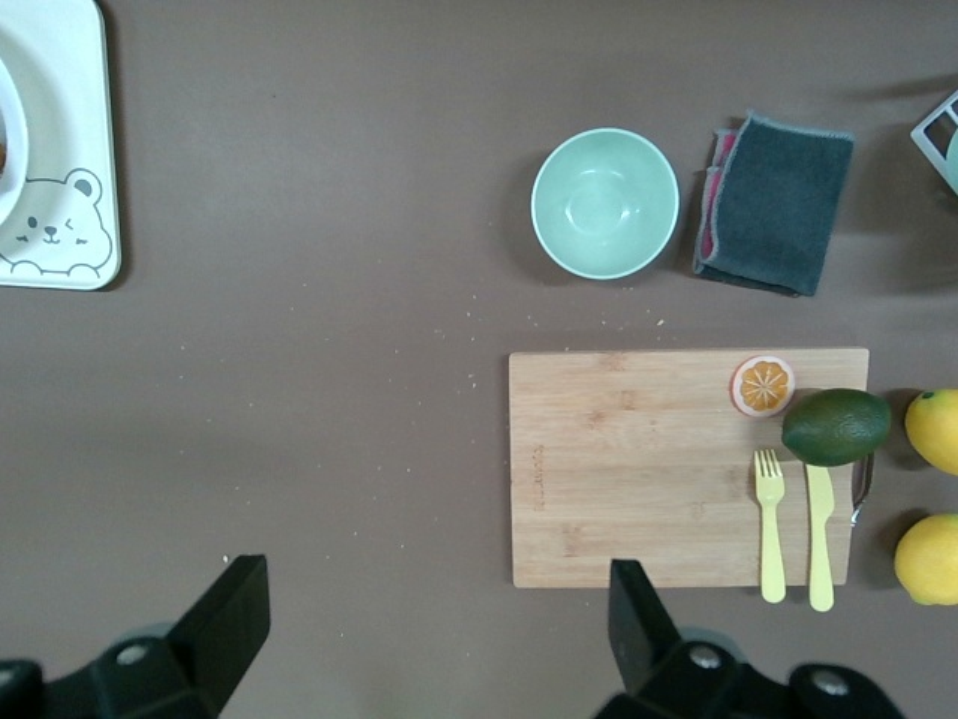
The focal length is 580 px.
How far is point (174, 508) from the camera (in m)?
0.597
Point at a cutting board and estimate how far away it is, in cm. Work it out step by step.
Pixel: (644, 463)
Edges: (687, 351), (691, 587)
Span in pixels = sqrt((691 - 687)**2 + (587 - 351)**2) = 236 px
True span ~ 23.7 cm
Distance from the camera = focal length * true span / span in pixels = 580 * 23.7 / 236 = 58.2 cm
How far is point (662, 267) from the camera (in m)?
0.530
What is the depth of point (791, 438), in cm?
50.4
